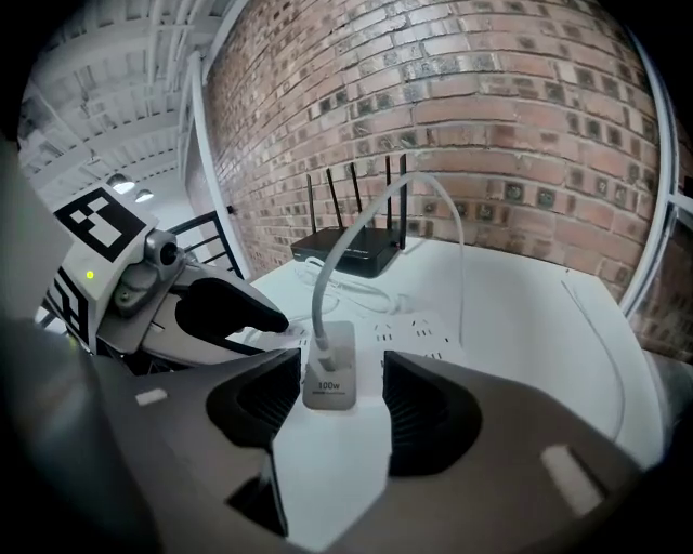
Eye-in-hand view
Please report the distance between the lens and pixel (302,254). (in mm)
roughly 389 mm
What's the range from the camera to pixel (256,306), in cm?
roughly 14.0 cm
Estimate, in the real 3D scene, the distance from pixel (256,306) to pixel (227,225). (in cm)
roughly 143.8 cm
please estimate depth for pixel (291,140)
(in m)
roughly 0.539 m
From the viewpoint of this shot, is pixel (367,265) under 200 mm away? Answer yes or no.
no
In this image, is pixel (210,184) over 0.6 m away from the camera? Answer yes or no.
yes
